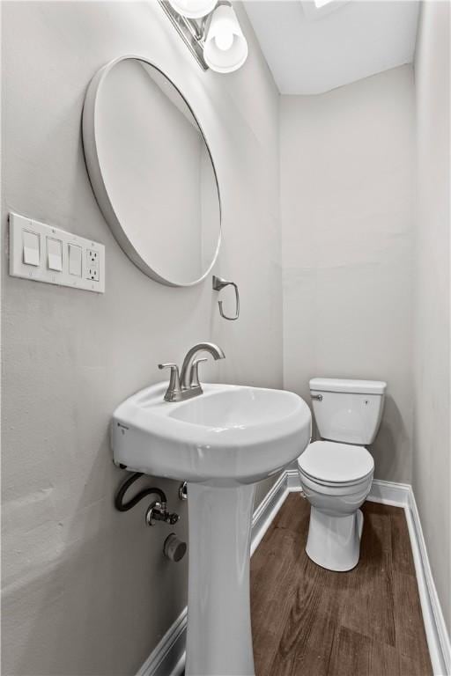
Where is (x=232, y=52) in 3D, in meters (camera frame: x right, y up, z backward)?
(0.02, 1.08, -1.22)

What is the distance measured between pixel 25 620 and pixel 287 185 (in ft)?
7.63

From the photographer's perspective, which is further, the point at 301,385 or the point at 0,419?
the point at 301,385

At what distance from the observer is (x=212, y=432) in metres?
0.64

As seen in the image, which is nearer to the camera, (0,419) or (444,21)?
(0,419)

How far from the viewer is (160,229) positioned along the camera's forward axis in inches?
38.6

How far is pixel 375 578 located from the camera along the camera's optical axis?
1352 millimetres

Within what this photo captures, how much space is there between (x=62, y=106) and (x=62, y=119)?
0.02 metres

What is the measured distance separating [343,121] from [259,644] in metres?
2.65

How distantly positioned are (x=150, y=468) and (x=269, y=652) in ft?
2.82

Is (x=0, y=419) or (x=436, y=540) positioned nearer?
(x=0, y=419)

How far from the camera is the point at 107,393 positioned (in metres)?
0.78

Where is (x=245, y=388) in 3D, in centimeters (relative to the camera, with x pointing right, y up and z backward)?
(6, -16, -105)

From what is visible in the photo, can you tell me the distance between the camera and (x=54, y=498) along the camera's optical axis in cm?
64

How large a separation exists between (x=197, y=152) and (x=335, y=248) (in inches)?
47.5

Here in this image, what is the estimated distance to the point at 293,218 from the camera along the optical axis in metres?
2.15

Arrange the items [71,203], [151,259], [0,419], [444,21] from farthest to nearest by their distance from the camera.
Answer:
[444,21] > [151,259] > [71,203] > [0,419]

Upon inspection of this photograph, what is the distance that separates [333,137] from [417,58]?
1.71 feet

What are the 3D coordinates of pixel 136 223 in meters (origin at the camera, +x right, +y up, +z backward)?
(-0.24, 0.31, -0.87)

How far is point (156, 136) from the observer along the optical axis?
3.18 ft

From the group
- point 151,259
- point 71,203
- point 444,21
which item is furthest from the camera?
point 444,21

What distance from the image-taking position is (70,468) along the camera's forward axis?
2.23 feet

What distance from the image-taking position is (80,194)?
72cm
